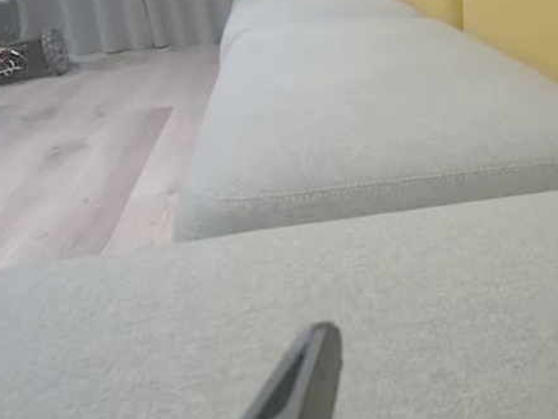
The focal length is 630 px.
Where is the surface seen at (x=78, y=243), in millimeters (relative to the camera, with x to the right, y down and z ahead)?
(-411, 78, 1483)

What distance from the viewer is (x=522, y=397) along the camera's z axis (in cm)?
25.7

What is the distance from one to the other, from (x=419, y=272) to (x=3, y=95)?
2.902 m

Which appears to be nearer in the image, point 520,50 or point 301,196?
point 301,196

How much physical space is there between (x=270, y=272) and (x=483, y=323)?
15.0 centimetres

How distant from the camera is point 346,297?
36.4 cm

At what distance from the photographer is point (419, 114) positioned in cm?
76.4

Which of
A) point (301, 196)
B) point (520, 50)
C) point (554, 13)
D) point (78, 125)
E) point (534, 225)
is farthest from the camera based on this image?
point (78, 125)

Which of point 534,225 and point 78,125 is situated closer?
point 534,225

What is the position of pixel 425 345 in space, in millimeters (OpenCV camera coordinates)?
(71, 68, 305)

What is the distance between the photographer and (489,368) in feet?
0.913

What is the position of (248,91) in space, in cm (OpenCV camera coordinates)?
(-4.0, -17.2, 99.5)

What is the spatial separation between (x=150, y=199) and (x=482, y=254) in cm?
136.3

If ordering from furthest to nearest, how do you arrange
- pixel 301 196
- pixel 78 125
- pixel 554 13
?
pixel 78 125 → pixel 554 13 → pixel 301 196

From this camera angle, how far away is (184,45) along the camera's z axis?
3.784 m

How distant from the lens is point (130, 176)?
183.5 cm

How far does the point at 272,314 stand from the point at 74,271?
0.177 metres

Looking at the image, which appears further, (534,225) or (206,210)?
(206,210)

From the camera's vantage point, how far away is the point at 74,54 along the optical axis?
12.433ft

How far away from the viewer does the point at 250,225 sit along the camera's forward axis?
66.9 centimetres

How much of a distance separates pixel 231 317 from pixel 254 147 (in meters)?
0.405

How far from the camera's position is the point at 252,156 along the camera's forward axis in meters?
0.734

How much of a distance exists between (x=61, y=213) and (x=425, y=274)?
1399mm
